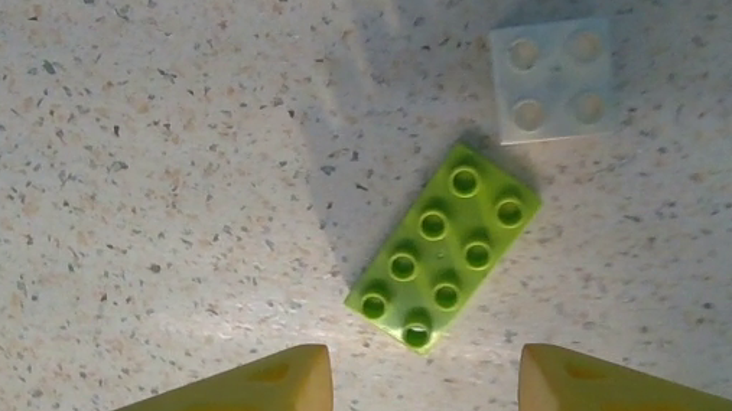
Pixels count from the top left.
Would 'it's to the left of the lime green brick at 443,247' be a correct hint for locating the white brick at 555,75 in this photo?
no
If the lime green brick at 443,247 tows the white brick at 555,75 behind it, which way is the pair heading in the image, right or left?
left
